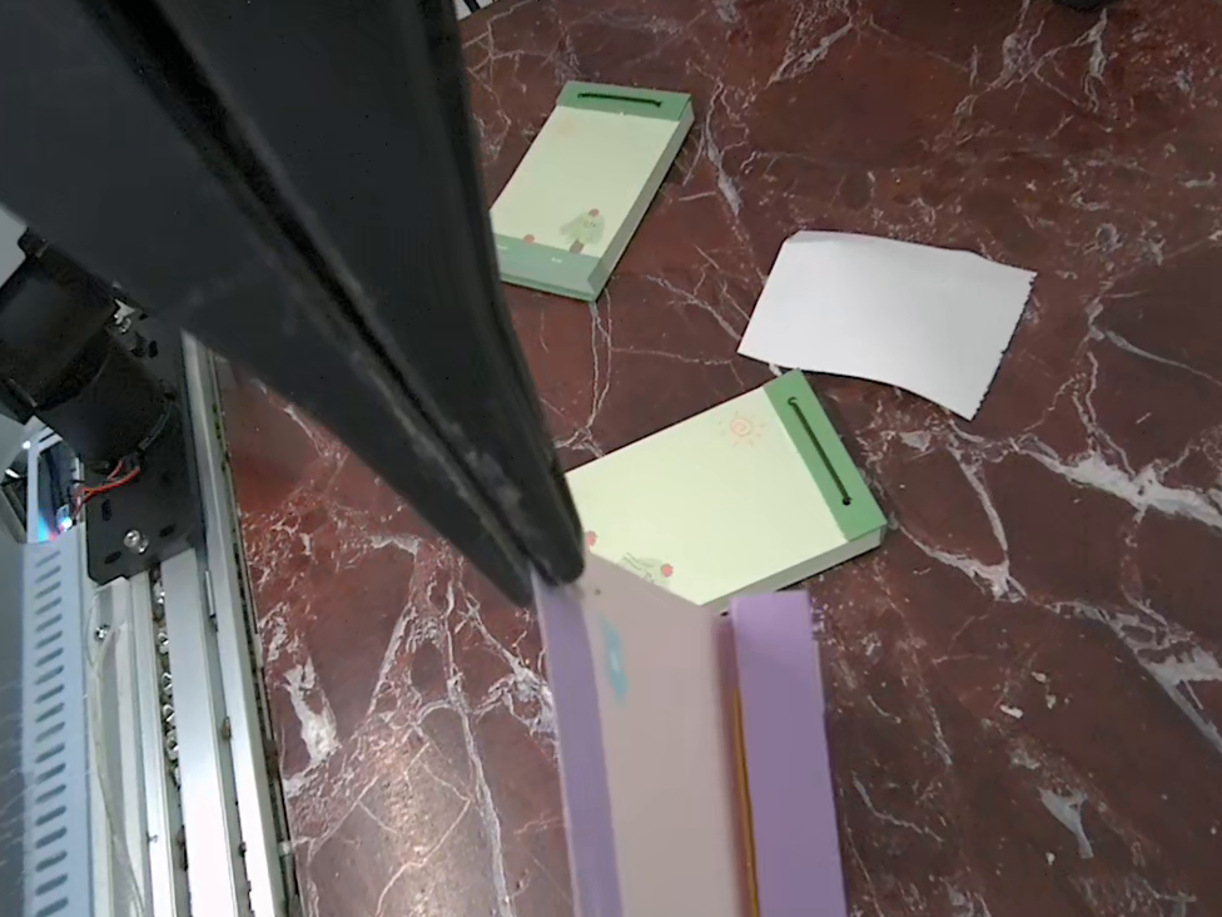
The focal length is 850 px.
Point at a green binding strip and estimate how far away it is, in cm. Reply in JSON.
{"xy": [835, 477], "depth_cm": 38.7}
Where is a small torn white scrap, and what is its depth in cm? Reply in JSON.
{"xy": [903, 315], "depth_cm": 43.1}
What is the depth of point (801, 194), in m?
0.49
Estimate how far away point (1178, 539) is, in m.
0.35
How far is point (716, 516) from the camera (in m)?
0.40
